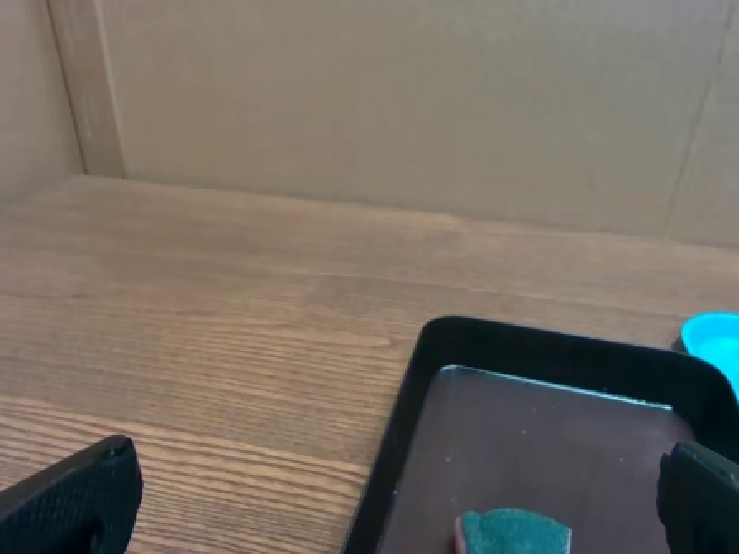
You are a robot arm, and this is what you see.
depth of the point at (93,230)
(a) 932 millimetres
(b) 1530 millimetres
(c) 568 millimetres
c
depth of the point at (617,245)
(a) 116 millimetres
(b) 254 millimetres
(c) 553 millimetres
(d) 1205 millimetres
c
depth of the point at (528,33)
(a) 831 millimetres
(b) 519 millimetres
b
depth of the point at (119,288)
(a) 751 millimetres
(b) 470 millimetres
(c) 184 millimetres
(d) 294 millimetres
b
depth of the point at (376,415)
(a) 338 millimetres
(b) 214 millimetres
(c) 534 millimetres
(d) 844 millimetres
a
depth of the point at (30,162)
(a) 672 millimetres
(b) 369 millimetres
a
